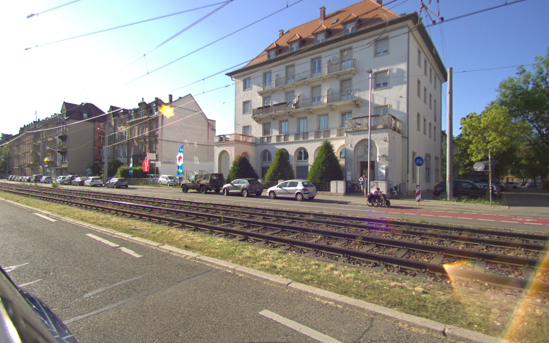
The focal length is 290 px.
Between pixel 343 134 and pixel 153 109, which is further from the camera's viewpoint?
pixel 153 109

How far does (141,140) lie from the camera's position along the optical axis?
56.9 meters

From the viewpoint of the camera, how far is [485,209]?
16491 millimetres

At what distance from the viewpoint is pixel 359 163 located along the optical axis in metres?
25.5

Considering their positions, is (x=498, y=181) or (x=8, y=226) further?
(x=498, y=181)

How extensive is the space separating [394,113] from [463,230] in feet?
70.1

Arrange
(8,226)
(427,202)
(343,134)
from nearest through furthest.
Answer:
(8,226)
(427,202)
(343,134)

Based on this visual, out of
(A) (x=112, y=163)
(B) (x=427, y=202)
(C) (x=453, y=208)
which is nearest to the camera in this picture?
(C) (x=453, y=208)

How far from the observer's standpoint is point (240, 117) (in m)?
40.3

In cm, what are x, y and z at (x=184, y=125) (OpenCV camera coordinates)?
(-1761, -890, 5861)

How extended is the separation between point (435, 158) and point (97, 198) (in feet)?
126

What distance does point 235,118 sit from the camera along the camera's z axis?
40978 millimetres

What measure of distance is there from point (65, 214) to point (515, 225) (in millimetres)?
15772

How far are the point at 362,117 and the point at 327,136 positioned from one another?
7.00 meters

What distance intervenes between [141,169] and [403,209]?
4699 centimetres

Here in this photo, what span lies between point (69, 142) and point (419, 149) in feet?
245

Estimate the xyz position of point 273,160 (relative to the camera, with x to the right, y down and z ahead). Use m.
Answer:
(0.40, -1.29, 36.16)

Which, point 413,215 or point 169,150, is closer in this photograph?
point 413,215

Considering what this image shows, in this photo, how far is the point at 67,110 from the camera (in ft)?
230

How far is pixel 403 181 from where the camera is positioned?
26.5 meters

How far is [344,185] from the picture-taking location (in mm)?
23921

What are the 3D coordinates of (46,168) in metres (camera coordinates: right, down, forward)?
(-62.24, -0.53, 79.39)

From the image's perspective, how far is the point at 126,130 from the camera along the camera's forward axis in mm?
62211
